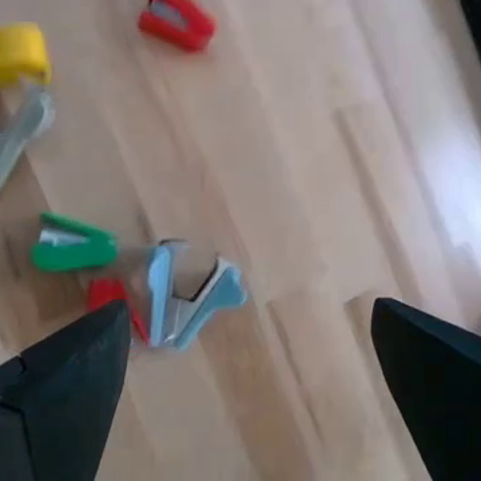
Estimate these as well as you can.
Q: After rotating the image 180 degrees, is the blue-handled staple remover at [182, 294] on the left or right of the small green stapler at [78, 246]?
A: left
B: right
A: A
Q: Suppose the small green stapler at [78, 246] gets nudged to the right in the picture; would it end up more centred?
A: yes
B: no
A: A
